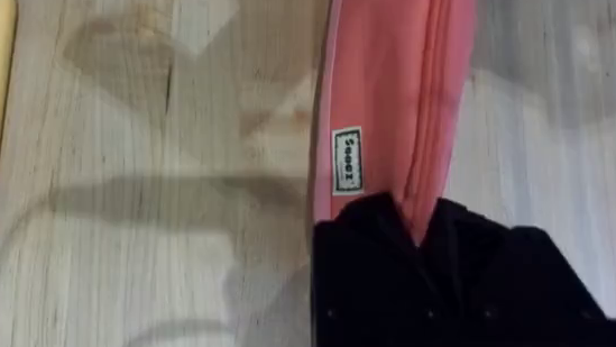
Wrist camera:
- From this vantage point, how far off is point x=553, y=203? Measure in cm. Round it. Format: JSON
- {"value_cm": 30}
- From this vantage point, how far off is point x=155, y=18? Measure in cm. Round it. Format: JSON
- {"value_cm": 26}
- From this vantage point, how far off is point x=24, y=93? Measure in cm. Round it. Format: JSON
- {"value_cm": 24}
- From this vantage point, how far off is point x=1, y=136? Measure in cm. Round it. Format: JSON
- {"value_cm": 23}
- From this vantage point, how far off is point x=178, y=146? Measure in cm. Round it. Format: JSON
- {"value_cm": 25}
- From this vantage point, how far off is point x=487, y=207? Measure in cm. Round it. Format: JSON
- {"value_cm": 29}
